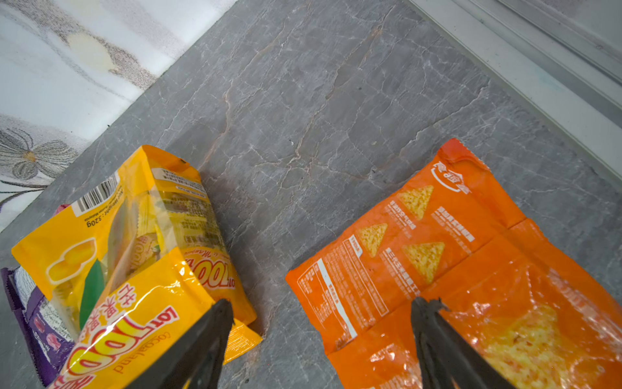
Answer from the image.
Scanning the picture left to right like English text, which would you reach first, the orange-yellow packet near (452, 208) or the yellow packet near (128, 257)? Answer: the yellow packet
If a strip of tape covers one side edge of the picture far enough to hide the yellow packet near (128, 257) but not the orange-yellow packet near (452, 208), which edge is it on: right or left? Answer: left
